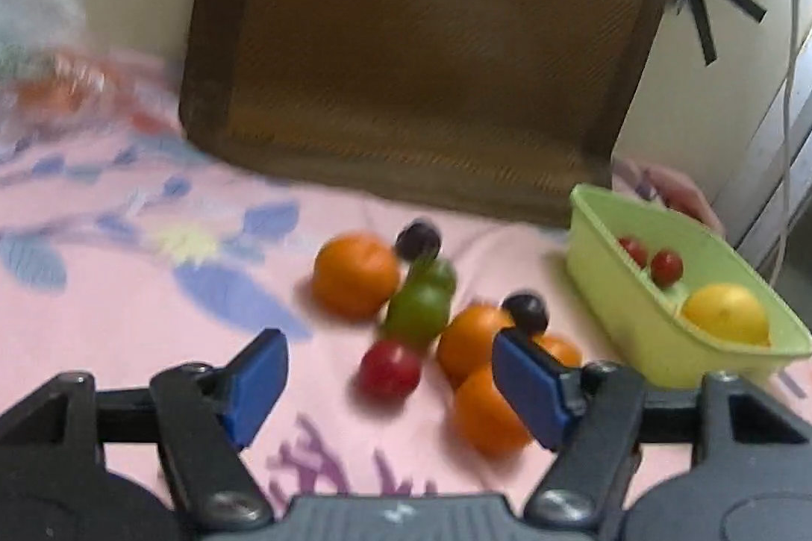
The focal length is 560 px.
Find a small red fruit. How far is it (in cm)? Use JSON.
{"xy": [389, 368], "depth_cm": 21.8}
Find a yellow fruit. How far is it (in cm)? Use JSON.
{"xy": [723, 313], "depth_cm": 29.6}
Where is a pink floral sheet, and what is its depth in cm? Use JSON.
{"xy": [12, 294], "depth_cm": 18.9}
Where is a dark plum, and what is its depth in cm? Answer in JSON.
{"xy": [417, 239], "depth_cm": 31.9}
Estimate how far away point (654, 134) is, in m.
0.56
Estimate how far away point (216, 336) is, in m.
0.22
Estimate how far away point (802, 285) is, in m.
0.57
